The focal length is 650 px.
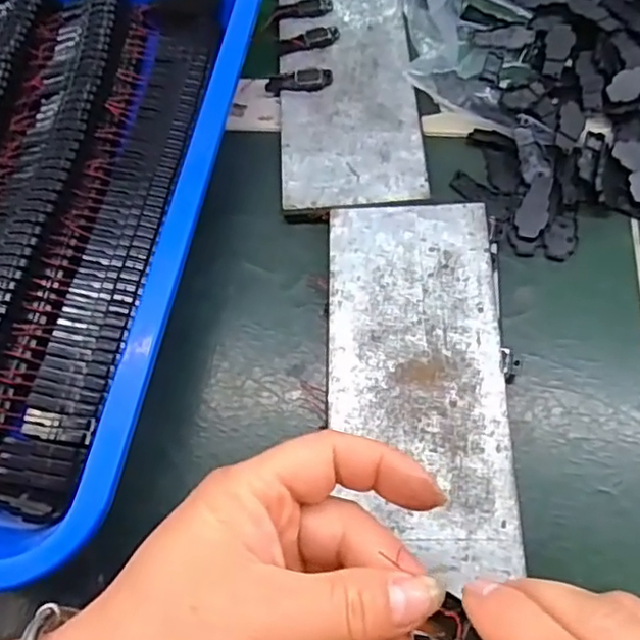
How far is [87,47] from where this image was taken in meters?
0.375

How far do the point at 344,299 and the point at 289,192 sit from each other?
0.253ft

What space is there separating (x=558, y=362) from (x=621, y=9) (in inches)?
8.67

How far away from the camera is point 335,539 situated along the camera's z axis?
0.217 metres

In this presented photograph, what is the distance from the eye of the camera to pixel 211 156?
1.056ft

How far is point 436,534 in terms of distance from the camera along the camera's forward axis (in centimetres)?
26.6

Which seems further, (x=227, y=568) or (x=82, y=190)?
(x=82, y=190)

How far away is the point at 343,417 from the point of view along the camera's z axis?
29.0cm

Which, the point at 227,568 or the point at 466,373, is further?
the point at 466,373

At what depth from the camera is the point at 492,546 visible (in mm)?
263

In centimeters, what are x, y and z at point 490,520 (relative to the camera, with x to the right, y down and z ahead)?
(7.0, 8.2, 26.7)

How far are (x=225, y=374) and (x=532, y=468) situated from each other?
149 millimetres

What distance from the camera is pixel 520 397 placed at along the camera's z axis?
0.996ft

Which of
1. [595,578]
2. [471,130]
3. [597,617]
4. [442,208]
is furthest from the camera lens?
[471,130]

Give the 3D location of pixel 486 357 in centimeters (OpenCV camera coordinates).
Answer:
(7.6, 1.7, 29.5)

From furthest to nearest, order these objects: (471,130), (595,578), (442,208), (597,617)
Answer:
1. (471,130)
2. (442,208)
3. (595,578)
4. (597,617)

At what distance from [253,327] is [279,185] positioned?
86 mm

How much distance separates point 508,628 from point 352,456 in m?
0.068

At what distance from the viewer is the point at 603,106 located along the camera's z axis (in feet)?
1.185

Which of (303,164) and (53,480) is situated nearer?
(53,480)

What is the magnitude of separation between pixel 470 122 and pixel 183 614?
29.9cm

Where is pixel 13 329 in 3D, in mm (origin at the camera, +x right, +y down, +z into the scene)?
(-147, 4, 311)

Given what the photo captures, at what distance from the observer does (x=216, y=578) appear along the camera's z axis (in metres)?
0.186
